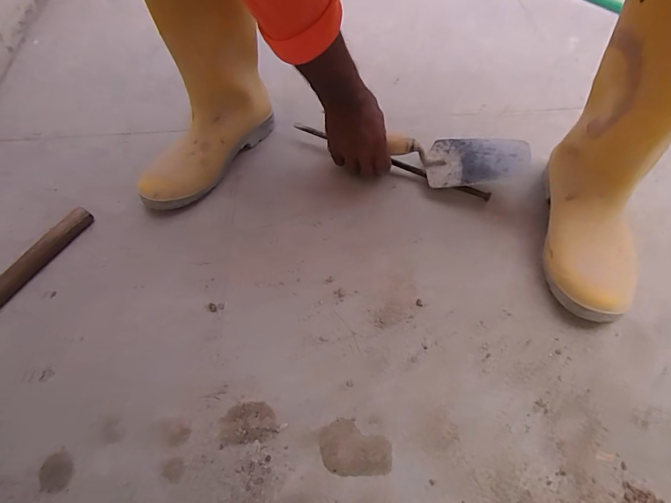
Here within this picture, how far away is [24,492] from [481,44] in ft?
3.395

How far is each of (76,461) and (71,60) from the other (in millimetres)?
788

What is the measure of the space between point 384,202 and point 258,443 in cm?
36.9

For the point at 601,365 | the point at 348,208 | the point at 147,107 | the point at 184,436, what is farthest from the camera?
the point at 147,107

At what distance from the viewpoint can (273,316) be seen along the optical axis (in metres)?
0.500

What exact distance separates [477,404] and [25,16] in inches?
45.78

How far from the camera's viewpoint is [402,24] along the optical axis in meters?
0.866

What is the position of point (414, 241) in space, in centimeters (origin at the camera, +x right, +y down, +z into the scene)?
(10.8, -1.5, 56.6)

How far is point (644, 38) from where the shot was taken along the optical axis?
0.379 m

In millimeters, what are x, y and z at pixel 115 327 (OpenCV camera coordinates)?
(-286, 98, 496)

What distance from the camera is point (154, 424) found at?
17.07 inches

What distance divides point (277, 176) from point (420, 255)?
254mm

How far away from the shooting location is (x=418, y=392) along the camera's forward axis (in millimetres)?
457

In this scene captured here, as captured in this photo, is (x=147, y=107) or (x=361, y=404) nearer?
(x=361, y=404)

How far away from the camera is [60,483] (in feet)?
1.317

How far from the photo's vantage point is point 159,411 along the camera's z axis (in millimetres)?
441

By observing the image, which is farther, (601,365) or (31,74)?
(31,74)

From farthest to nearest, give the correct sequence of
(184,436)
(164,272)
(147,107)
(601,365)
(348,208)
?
(147,107)
(348,208)
(164,272)
(601,365)
(184,436)

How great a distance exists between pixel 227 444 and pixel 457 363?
27.7cm

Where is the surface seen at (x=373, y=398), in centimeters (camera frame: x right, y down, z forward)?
(4.1, 16.5, 45.0)

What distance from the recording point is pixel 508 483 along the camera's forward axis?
41.1 centimetres

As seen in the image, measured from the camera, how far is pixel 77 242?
561mm
